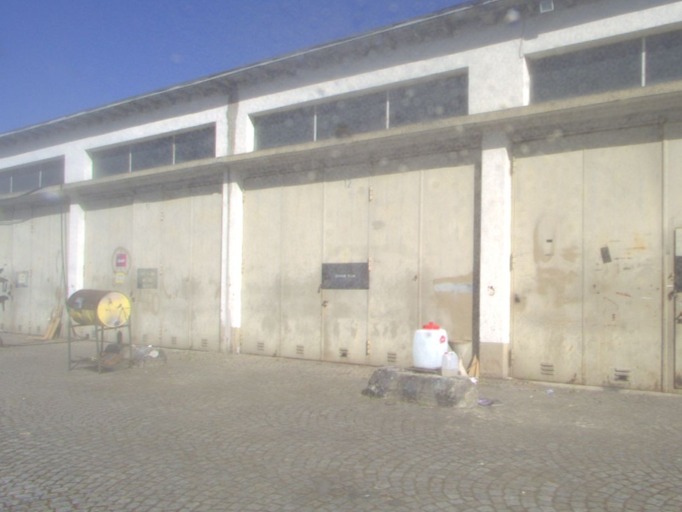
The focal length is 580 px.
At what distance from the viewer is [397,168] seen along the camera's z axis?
1019 cm

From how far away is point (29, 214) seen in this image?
1821 cm

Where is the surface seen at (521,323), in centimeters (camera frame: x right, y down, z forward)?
(276, 99, 854)

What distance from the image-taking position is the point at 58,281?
1699cm

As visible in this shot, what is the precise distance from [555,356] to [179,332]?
8.74 m

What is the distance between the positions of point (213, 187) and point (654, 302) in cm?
929

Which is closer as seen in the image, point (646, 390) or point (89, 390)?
point (646, 390)

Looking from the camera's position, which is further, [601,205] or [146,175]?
[146,175]

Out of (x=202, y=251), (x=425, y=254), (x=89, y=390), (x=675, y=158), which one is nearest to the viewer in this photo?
(x=675, y=158)

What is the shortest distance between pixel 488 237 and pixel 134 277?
372 inches

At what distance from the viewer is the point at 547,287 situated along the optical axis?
27.3 feet

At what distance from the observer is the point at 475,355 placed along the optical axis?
9.00 m

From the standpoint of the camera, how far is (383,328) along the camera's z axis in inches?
400

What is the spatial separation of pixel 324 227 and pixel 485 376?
419cm

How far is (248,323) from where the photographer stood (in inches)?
485

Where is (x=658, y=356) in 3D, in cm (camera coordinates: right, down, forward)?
(429, 131, 734)

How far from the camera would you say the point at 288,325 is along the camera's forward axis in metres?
11.6

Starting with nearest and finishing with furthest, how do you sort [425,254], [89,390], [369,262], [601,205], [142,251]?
[601,205] < [89,390] < [425,254] < [369,262] < [142,251]

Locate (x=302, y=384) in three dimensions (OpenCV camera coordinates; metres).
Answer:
(-0.56, 1.85, 8.73)

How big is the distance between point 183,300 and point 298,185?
4.13 m

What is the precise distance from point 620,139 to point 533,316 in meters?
2.75

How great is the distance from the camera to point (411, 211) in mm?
9932

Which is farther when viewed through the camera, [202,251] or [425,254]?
[202,251]
